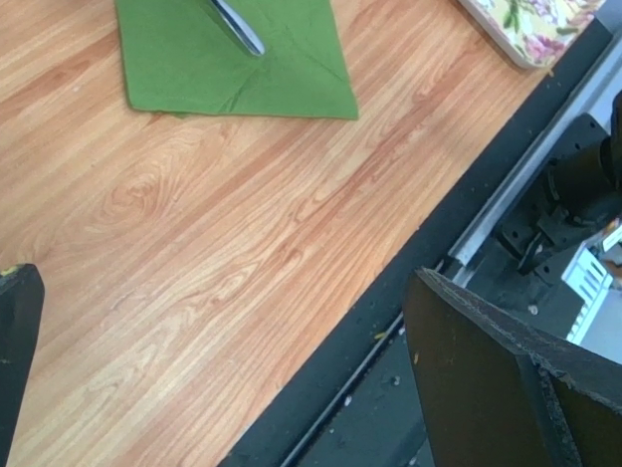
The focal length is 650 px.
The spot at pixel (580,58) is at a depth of 29.4 in.
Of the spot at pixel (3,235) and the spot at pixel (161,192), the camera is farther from the spot at pixel (161,192).
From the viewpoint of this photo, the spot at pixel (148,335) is 16.2 in away.
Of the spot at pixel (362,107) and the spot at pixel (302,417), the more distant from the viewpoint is the spot at pixel (362,107).
